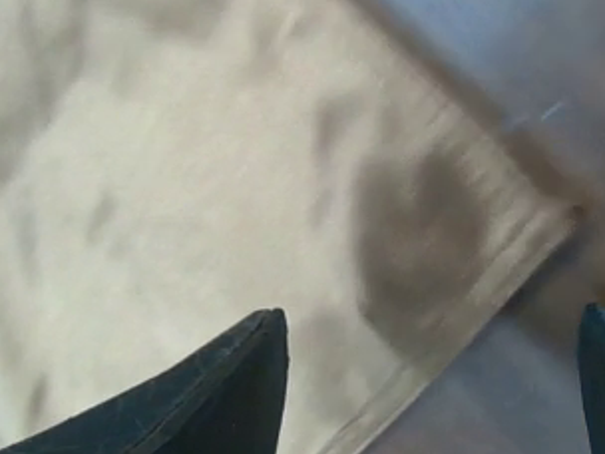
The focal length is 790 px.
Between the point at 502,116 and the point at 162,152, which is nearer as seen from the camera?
the point at 502,116

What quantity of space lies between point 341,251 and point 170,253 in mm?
48

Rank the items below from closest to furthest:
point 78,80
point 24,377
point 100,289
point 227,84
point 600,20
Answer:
point 600,20, point 227,84, point 78,80, point 100,289, point 24,377

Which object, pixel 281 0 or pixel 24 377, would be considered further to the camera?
pixel 24 377

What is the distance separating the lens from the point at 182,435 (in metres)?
0.093

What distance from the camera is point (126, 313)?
213mm

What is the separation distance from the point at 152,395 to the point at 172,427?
0.012 metres

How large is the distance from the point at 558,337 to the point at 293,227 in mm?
62

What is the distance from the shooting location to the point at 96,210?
20.5cm

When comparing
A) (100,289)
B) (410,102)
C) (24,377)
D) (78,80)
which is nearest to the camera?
(410,102)

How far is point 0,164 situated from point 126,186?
42mm

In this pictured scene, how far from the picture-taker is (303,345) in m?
0.186

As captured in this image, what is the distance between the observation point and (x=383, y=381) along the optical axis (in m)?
0.178

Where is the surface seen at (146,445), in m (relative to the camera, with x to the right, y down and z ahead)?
(-0.016, 0.023, 0.087)

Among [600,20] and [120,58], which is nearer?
[600,20]

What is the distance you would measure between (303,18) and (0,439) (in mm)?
179

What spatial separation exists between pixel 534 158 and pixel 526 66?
1.7cm

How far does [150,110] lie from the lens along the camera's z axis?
18.4 cm

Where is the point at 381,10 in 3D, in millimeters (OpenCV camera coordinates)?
(15, -40, 146)

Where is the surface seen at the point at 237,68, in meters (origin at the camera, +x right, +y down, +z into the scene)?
(-0.013, -0.033, 0.167)

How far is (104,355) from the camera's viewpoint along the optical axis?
22.4cm

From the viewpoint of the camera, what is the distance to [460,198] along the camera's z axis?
0.495ft

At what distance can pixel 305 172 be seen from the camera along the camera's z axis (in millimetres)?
168
